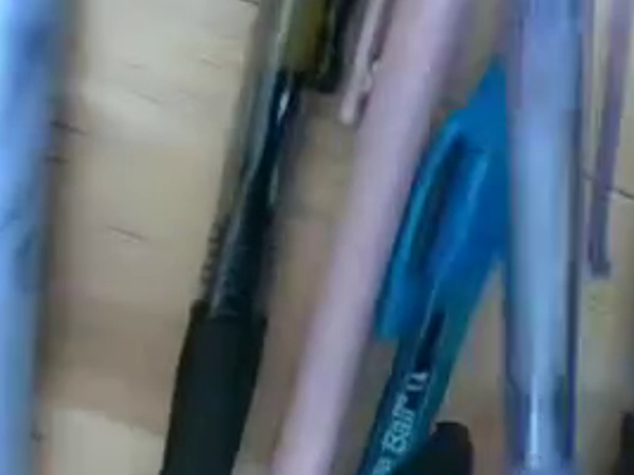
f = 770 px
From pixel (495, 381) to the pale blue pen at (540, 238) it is 29 millimeters.
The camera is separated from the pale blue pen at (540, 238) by 103 millimeters.
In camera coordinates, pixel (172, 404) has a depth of 121 millimeters.
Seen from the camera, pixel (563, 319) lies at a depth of 105 millimeters.
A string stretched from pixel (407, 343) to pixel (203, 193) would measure 37 millimeters.
